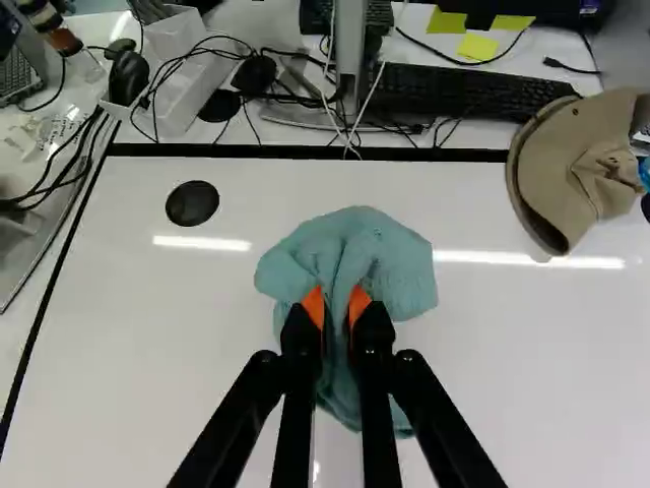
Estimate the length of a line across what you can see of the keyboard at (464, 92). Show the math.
Real span ≈ 33.6 cm
Edges: (377, 87), (553, 99)
Apparent span = √((553 - 377)² + (99 - 87)²) = 176 px
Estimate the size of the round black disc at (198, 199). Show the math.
Real span ≈ 8.6 cm
Edges: (168, 215), (216, 191)
Apparent span = √((216 - 168)² + (215 - 191)²) = 54 px
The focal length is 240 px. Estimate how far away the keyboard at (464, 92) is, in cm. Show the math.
Depth = focal length · real span / apparent span = 240 · 33.6 / 176 = 45.8 cm
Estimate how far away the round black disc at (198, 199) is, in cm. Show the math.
Depth = focal length · real span / apparent span = 240 · 8.6 / 54 = 38.2 cm
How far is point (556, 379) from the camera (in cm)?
31.9
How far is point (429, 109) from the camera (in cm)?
44.4
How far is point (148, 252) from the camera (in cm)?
37.6
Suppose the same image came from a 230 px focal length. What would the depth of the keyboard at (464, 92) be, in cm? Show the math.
Depth = focal length · real span / apparent span = 230 · 33.6 / 176 = 43.9 cm
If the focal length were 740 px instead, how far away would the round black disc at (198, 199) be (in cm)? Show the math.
Depth = focal length · real span / apparent span = 740 · 8.6 / 54 = 117.9 cm
